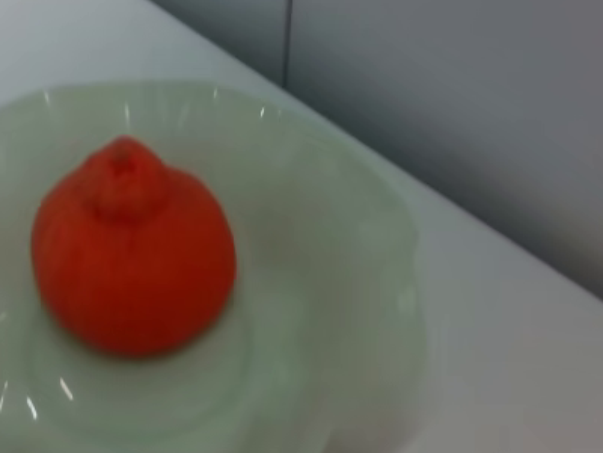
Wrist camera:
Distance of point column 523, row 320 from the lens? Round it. About 40 cm.
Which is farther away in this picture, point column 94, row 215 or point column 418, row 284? Point column 418, row 284.
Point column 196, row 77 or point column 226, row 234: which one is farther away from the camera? Point column 196, row 77.
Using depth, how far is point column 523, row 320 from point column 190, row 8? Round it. About 28 cm.
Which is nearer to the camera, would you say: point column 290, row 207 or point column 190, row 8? Point column 290, row 207.
